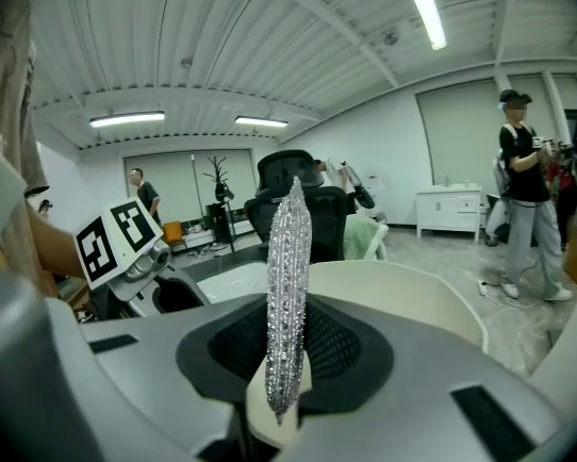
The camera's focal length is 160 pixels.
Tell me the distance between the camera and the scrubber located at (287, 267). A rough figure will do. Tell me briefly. Somewhere near 9 centimetres.
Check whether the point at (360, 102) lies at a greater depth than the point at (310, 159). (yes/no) yes
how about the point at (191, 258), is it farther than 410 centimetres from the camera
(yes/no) no
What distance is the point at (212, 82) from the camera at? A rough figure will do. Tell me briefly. It's 168 centimetres away.
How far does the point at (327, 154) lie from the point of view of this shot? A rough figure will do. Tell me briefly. Somewhere near 370 centimetres.
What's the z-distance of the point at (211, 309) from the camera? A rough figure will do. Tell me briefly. Approximately 7 centimetres.
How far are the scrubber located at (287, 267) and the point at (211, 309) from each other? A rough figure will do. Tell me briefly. I get 4 centimetres.
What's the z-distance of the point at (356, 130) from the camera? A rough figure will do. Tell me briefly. The depth is 297 centimetres.
